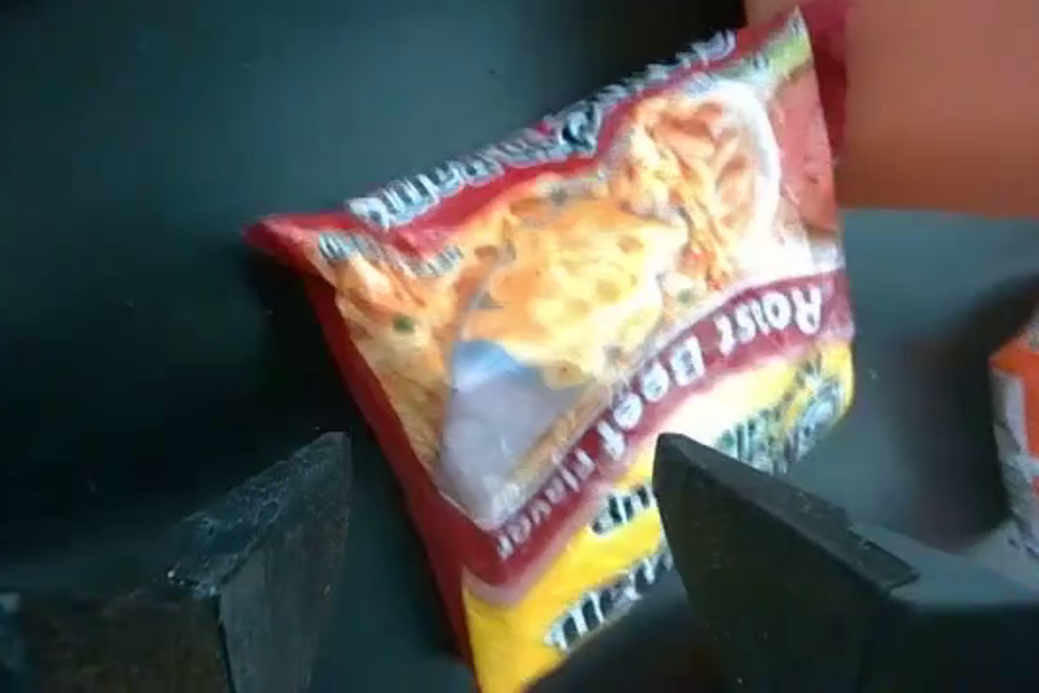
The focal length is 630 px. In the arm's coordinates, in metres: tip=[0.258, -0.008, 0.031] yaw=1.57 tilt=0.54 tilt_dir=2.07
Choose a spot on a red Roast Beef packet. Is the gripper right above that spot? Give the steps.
Red Roast Beef packet: at (600, 364)
Where the gripper would land: (506, 459)
Error right in the image ≈ 0.015 m
Error up in the image ≈ 0.017 m
Image right, in the arm's axes = (cos(yaw), sin(yaw)) = (cos(1.57), sin(1.57)) = (0.001, 1.000)
Image up, in the arm's axes = (-sin(yaw), cos(yaw)) = (-1.000, 0.001)
Move = error right × image right + error up × image up = 0.015 × (0.001, 1.000) + 0.017 × (-1.000, 0.001) = (-0.017, 0.015) m
Target = tip + move = (0.258, -0.008) + (-0.017, 0.015) = (0.241, 0.007) m
Length of the move = √((-0.017)² + 0.015²) = 0.023 m
Lined up (within 0.02 m)? 0.023 ≥ 0.02, so no
